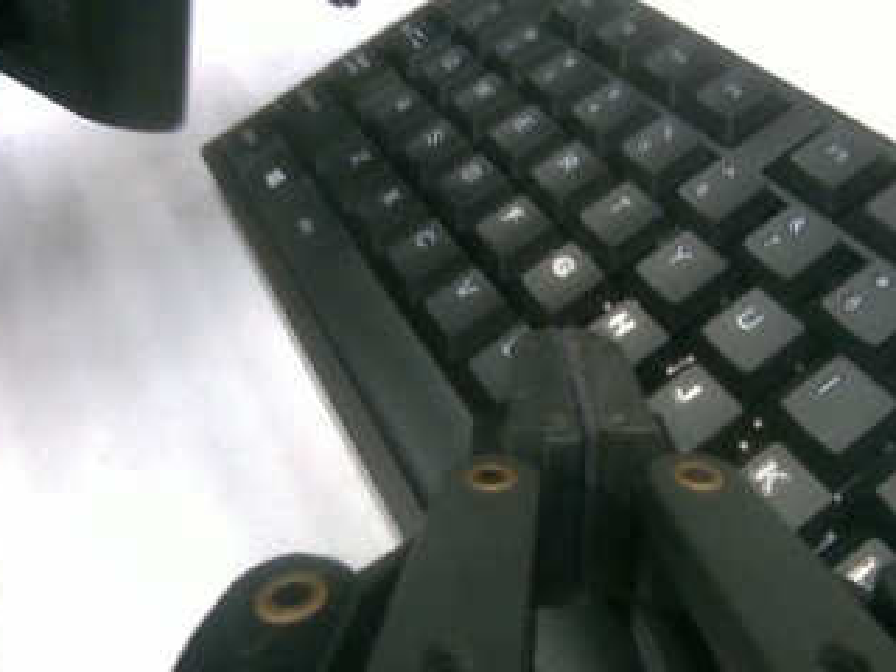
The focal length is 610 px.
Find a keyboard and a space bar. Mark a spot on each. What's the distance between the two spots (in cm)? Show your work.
Keyboard: at (541, 166), depth ≈ 14.3 cm
Space bar: at (418, 413), depth ≈ 12.1 cm
Gap across the image ≈ 6.1 cm
Depth gap = 14.3 - 12.1 = 2.2 cm
Total distance = √(gap across the image² + depth gap²) = √(6.1² + 2.2²) = 6.5 cm
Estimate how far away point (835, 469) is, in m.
0.097
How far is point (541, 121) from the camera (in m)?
0.151
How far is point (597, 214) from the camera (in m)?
0.132
